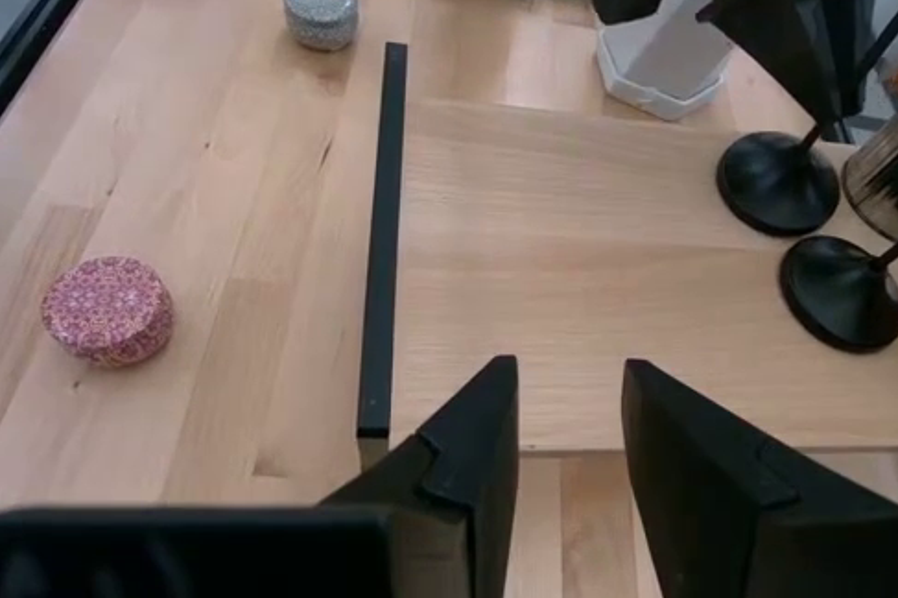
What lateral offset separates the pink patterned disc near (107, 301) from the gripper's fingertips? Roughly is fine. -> Left 0.25 meters
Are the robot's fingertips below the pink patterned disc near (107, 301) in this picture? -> Yes
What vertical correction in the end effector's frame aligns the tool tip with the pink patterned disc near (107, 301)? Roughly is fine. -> Down 0.07 meters
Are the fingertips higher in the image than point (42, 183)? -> No
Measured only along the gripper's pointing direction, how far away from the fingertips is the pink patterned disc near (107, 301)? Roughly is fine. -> 0.22 meters
